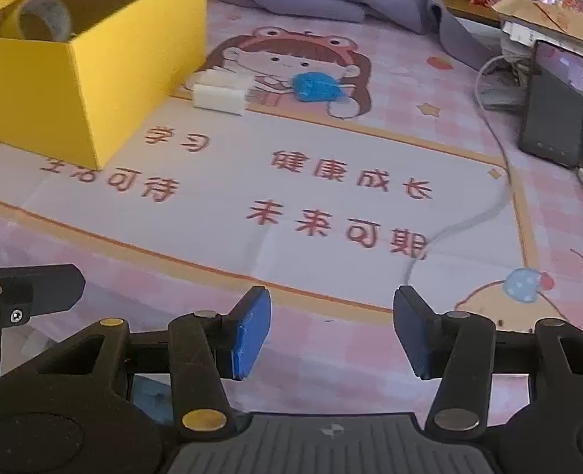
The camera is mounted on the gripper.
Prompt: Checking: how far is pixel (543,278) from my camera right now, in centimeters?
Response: 28.5 centimeters or so.

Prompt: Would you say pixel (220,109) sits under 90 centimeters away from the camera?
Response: yes

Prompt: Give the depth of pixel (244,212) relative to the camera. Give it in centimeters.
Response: Roughly 31.0 centimeters from the viewpoint.

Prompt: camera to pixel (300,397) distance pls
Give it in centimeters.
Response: 22.6 centimeters, roughly.

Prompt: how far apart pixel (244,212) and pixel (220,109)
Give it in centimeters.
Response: About 13.2 centimeters apart.

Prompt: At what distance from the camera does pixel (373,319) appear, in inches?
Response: That's 10.2 inches.

